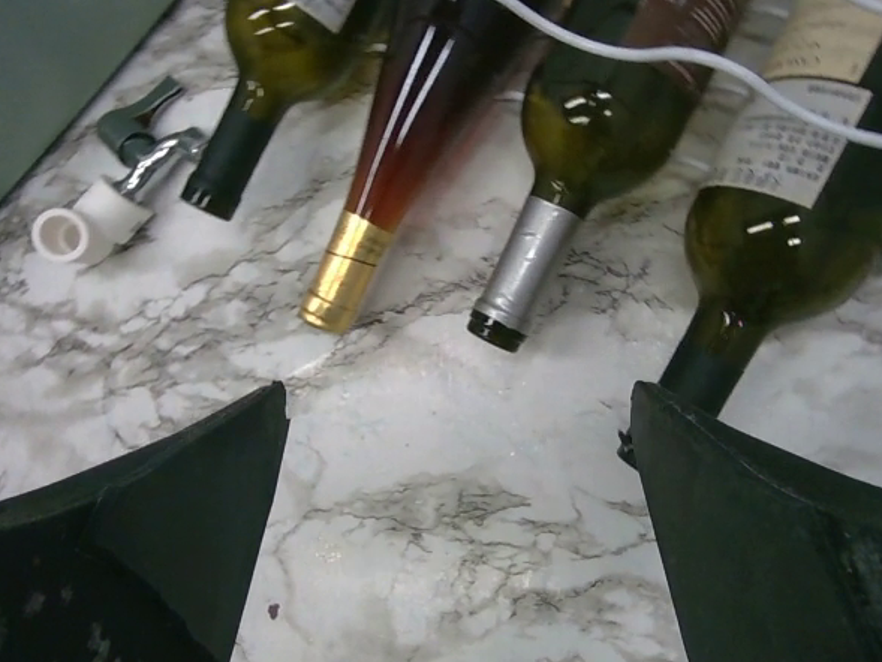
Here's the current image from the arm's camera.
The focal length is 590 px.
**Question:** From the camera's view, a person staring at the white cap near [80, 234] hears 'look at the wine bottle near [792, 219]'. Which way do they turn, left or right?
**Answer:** Right

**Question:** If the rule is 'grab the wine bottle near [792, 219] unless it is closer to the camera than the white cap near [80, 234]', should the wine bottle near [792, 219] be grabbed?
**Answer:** No

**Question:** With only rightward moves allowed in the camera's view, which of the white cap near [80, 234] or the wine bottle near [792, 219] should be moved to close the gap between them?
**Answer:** The white cap

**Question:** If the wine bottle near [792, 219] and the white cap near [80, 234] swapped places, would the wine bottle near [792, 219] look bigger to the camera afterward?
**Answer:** No

